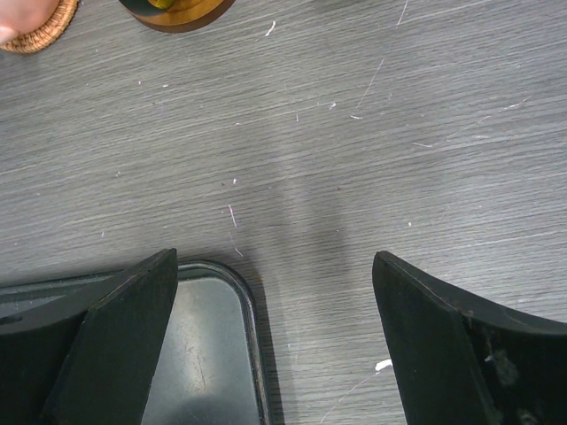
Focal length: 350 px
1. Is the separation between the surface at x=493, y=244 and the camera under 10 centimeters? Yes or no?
no
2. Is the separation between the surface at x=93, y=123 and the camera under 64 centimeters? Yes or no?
yes
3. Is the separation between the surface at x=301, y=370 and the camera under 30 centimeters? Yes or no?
yes
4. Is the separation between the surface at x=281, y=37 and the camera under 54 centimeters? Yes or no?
yes
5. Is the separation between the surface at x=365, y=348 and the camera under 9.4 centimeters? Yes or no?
no
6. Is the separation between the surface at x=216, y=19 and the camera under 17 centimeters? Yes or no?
no
